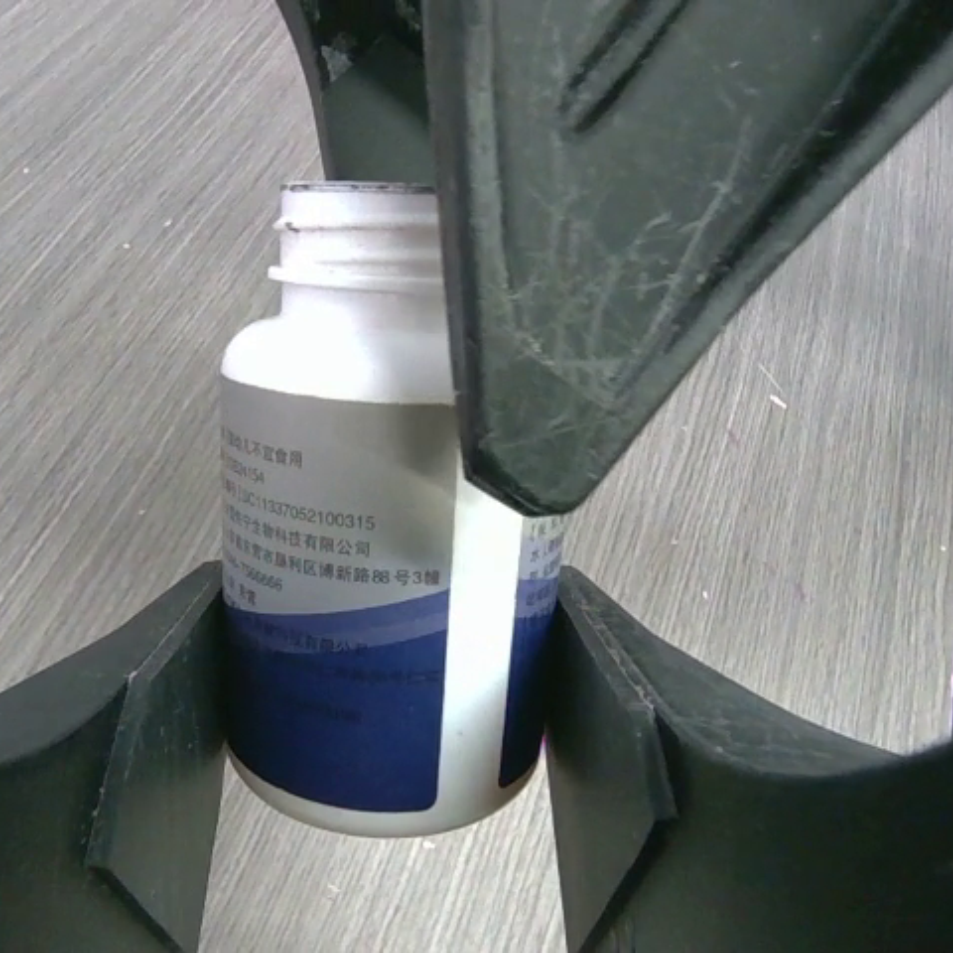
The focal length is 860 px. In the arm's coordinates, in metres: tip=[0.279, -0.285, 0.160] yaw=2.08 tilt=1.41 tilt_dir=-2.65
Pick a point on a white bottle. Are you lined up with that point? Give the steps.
White bottle: pixel (380, 574)
Spot straight below the gripper: (380, 584)
Gap right in the picture ≈ -0.006 m
Gap up in the picture ≈ -0.017 m
Picture right, in the arm's axes = (cos(yaw), sin(yaw)) = (cos(2.08), sin(2.08)) = (-0.487, 0.873)
Picture up, in the arm's axes = (-sin(yaw), cos(yaw)) = (-0.873, -0.487)
Move = gap right × picture right + gap up × picture up = -0.006 × (-0.487, 0.873) + (-0.017) × (-0.873, -0.487) = (0.018, 0.003) m
Target = tip + move = (0.279, -0.285) + (0.018, 0.003) = (0.297, -0.282) m
Length of the move = √(0.018² + 0.003²) = 0.018 m
Lined up (within 0.02 m)? 0.018 < 0.02, so yes
